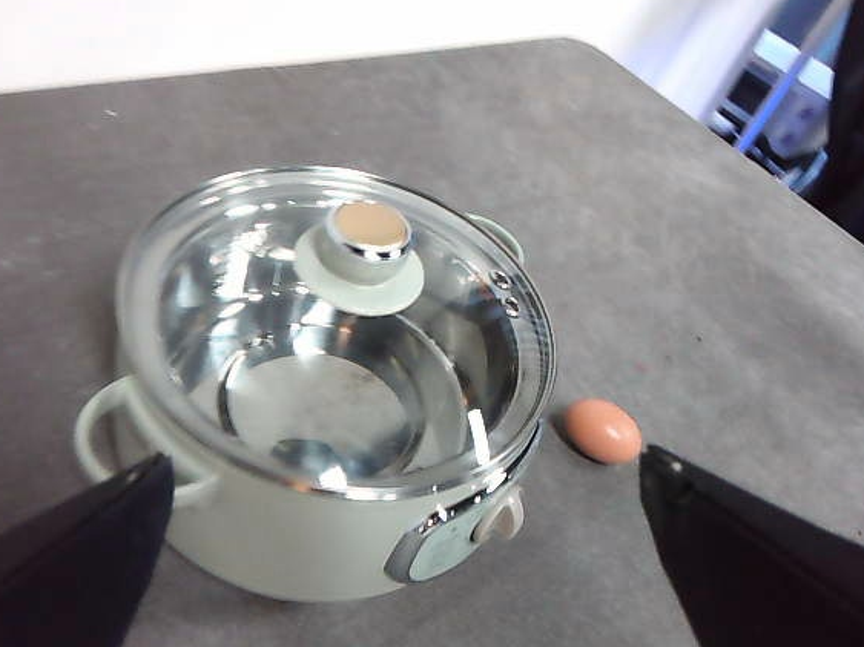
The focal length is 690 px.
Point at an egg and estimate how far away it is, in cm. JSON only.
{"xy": [605, 430], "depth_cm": 51.5}
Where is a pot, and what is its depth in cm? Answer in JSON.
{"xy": [318, 502], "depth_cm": 31.1}
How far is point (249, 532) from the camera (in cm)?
33.3
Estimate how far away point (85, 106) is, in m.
0.67
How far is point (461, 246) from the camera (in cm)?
46.4
